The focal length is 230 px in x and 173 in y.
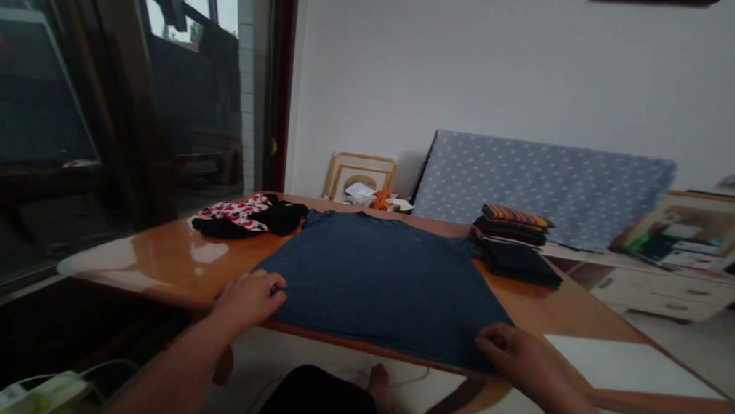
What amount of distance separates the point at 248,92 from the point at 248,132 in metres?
0.28

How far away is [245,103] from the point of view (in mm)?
1402

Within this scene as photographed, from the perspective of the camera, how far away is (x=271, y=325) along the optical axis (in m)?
0.36

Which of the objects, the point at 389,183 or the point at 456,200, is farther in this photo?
the point at 389,183

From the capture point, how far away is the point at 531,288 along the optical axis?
603mm

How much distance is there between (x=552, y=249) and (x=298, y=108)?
83.11 inches

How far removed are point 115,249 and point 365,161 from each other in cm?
148.2

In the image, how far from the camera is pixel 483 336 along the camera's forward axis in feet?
1.24

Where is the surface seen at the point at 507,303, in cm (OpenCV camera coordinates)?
(30.6, 28.3, 52.7)

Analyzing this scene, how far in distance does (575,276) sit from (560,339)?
1.68 meters

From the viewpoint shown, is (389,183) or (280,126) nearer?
(280,126)

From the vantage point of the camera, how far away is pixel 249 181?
5.287 ft

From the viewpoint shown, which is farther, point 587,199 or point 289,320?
point 587,199

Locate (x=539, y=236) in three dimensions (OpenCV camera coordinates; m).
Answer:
(0.537, 0.125, 0.783)

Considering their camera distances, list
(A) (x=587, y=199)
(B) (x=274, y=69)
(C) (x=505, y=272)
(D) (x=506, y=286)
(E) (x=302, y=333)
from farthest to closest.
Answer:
1. (A) (x=587, y=199)
2. (B) (x=274, y=69)
3. (C) (x=505, y=272)
4. (D) (x=506, y=286)
5. (E) (x=302, y=333)

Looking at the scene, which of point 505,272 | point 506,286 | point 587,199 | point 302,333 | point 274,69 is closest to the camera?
point 302,333

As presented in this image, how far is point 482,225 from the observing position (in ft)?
2.90

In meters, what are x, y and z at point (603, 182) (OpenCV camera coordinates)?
(1.367, -0.181, 1.520)

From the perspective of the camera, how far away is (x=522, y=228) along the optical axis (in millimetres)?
784

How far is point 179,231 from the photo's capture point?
59.0cm

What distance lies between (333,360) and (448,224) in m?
0.93

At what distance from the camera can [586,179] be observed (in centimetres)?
152.0

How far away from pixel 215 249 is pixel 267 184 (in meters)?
1.16
